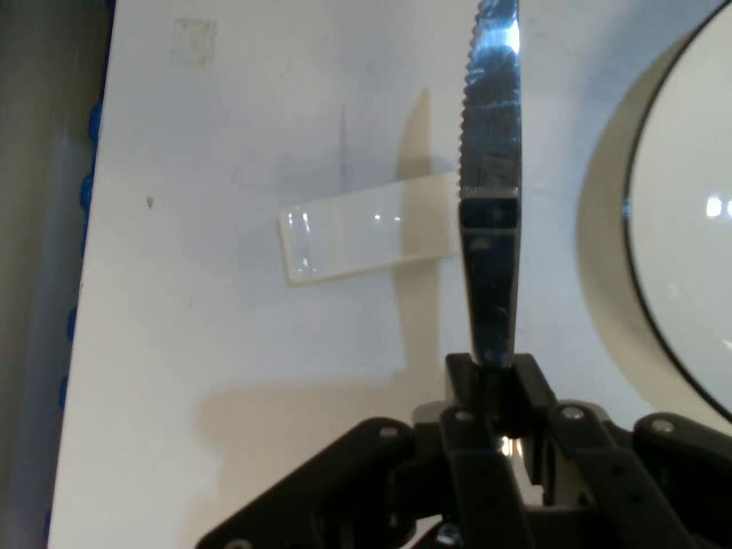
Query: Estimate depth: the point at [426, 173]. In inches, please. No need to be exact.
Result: 11 in
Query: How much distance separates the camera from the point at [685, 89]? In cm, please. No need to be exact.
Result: 24 cm
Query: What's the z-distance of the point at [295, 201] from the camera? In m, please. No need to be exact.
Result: 0.28 m
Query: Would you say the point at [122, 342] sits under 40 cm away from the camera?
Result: yep
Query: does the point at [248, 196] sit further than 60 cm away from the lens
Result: nope
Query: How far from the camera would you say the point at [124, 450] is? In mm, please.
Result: 289 mm
